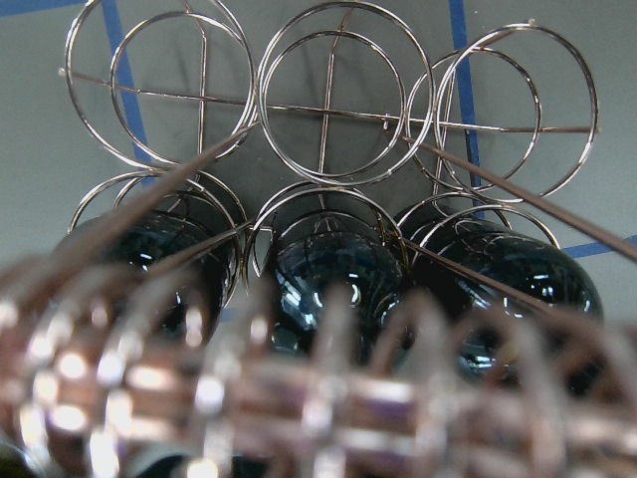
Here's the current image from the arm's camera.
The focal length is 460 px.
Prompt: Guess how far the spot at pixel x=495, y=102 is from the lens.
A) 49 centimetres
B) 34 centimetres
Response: B) 34 centimetres

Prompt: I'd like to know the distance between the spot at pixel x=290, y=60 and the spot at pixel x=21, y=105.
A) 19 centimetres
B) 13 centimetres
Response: A) 19 centimetres

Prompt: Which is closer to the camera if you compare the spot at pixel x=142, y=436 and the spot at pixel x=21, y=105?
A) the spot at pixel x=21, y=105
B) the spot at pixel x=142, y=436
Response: B) the spot at pixel x=142, y=436

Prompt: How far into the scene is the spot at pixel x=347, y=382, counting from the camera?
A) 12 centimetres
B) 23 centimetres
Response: A) 12 centimetres

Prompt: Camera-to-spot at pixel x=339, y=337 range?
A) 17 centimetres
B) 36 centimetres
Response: A) 17 centimetres

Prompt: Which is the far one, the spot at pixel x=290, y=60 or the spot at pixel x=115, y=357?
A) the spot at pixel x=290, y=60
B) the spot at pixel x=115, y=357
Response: A) the spot at pixel x=290, y=60

